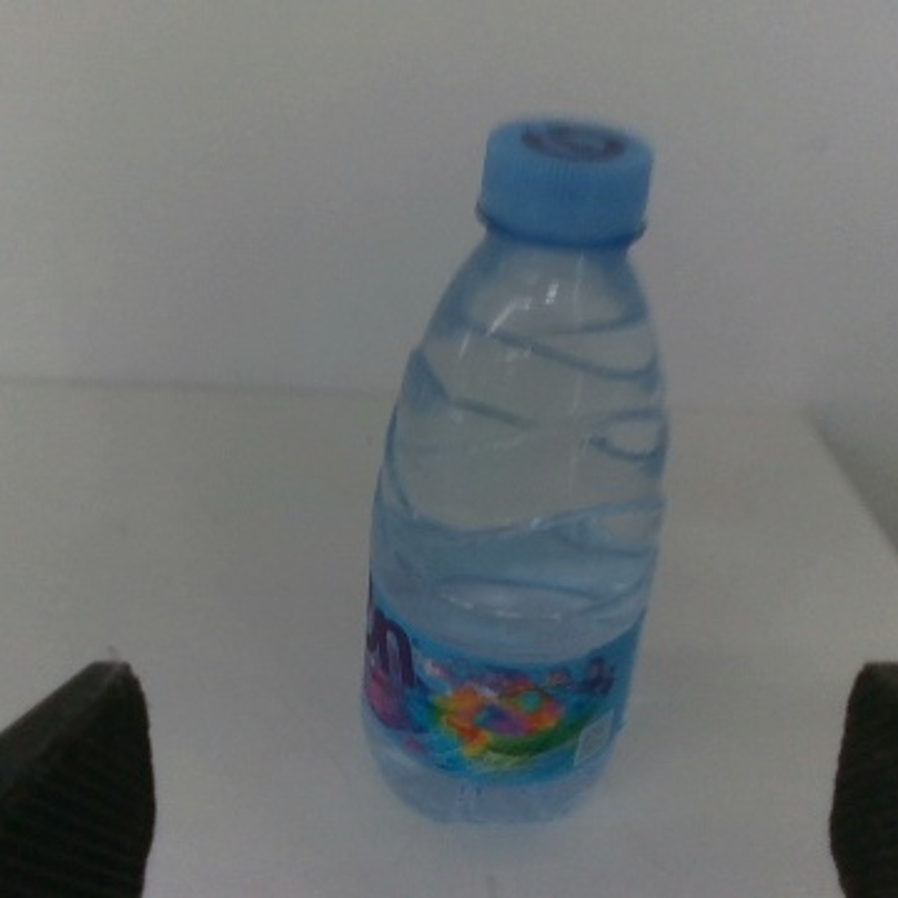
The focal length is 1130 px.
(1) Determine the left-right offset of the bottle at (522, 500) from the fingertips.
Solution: right by 1.1 centimeters
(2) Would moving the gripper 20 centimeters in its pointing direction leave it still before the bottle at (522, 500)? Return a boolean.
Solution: false
